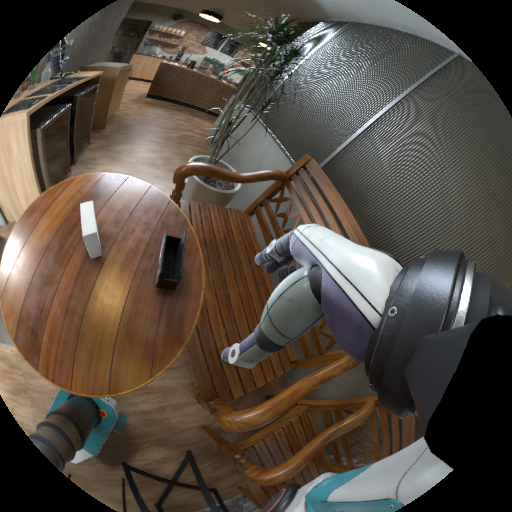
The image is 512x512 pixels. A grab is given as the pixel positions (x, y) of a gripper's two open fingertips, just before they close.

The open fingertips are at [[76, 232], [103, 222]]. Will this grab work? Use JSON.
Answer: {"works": true}

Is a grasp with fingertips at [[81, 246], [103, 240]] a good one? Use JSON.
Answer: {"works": false, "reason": "off_balance"}

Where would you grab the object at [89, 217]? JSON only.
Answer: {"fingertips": [[79, 228], [99, 222]]}

